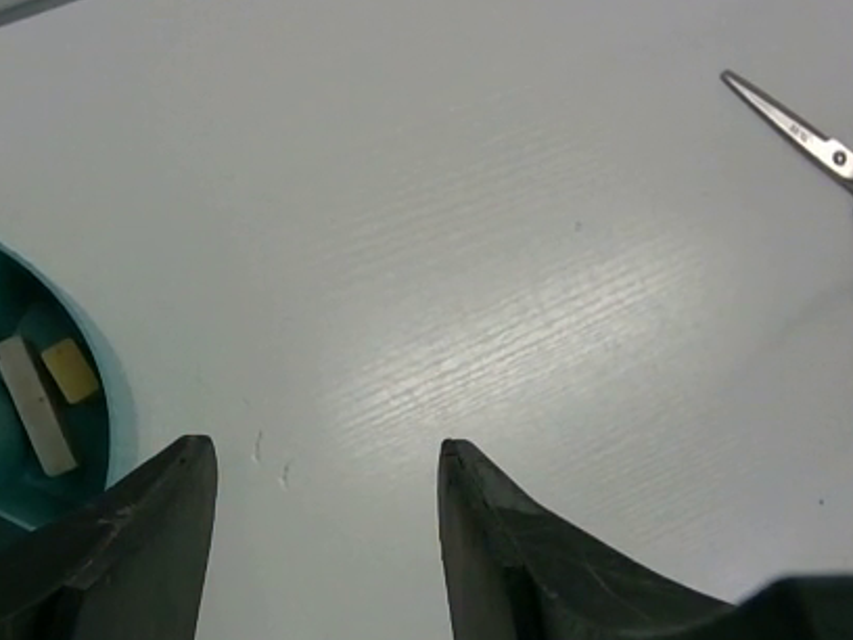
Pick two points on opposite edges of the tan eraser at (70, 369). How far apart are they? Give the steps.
True size ≈ 2.3 cm
Edges: (55, 343), (87, 399)
Size in pixels = sqrt((87 - 55)^2 + (399 - 343)^2) = 64 px
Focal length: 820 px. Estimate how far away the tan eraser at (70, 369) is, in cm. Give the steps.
Depth = focal length * true size / size in pixels = 820 * 2.3 / 64 = 29.5 cm
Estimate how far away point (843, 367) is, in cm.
39.5
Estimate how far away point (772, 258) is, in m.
0.395
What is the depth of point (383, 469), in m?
0.362
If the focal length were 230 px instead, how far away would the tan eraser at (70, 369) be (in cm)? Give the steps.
Depth = focal length * true size / size in pixels = 230 * 2.3 / 64 = 8.3 cm
